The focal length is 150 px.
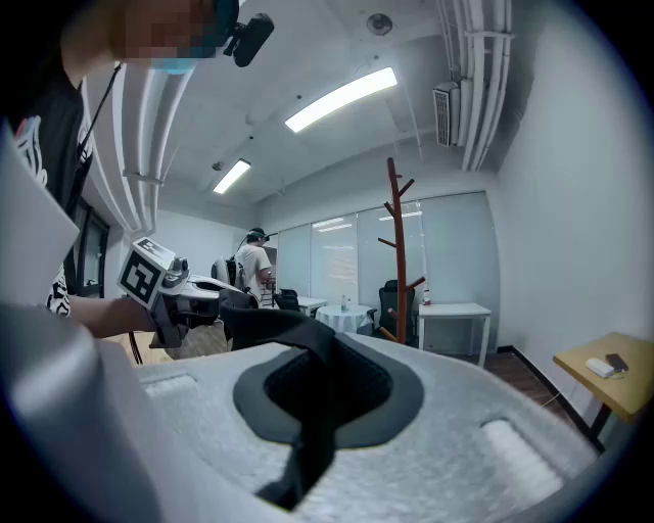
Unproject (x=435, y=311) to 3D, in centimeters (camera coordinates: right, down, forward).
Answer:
(126.3, 62.9, 158.4)

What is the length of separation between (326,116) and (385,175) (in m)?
1.406

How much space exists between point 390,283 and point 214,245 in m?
4.207

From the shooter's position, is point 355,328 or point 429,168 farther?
point 429,168

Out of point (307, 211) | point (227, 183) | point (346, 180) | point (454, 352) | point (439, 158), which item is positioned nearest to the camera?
point (454, 352)

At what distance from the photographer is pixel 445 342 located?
70.78 inches

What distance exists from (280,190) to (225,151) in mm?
1754

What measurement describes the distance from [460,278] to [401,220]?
2061 mm

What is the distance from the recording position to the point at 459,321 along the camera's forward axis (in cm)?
173.5

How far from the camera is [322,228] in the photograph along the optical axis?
10.433 feet

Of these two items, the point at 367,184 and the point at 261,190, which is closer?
the point at 367,184

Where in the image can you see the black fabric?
[306, 357]

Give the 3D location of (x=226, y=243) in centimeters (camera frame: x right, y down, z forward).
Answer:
(-282.3, -40.7, 373.5)

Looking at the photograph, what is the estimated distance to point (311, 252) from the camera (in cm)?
328.5

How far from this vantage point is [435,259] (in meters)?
2.045

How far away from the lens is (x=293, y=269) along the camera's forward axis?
3.540 metres

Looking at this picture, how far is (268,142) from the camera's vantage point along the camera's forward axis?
218.0 centimetres

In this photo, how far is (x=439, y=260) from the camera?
6.601 feet
